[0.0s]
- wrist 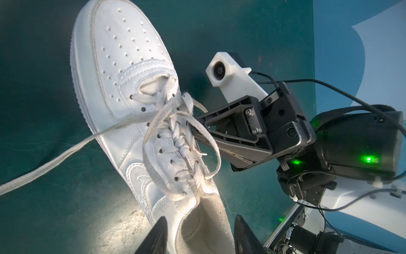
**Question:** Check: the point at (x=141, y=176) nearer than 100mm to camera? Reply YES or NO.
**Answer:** NO

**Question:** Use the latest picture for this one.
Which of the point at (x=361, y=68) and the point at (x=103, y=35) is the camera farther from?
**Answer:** point at (x=361, y=68)

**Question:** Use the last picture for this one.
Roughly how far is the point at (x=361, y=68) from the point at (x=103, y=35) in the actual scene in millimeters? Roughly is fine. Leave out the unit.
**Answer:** 635

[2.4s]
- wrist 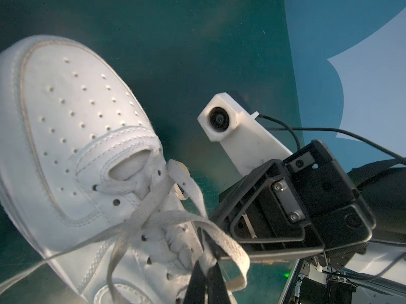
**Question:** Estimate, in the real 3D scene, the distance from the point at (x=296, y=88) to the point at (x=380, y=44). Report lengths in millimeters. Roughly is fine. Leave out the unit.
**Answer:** 186

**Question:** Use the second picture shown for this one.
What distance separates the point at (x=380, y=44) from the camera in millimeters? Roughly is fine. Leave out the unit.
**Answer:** 414

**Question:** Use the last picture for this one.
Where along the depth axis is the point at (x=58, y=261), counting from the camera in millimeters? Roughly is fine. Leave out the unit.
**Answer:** 101

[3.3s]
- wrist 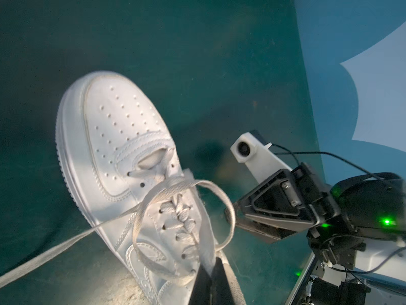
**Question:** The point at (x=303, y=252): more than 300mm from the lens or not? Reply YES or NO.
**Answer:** YES

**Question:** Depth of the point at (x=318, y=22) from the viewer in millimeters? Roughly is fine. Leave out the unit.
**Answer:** 492

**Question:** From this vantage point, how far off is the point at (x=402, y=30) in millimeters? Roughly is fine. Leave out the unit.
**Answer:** 391

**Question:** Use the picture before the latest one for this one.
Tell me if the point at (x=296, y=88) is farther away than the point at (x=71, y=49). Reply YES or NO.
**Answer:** YES

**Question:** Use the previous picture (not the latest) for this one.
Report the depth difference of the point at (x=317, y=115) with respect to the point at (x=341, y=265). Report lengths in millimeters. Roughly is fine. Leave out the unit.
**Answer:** 410

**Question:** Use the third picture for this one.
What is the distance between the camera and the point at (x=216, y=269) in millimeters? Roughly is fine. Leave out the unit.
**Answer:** 79

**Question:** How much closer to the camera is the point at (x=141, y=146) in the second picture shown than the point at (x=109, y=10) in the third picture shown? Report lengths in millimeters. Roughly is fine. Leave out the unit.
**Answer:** 93

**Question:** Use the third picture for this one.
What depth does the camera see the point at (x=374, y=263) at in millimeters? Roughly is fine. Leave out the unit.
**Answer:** 206

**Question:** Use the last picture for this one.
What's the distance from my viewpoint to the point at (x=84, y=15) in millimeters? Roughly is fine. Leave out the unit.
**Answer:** 191

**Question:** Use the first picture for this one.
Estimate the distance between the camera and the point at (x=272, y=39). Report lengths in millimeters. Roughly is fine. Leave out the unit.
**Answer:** 330

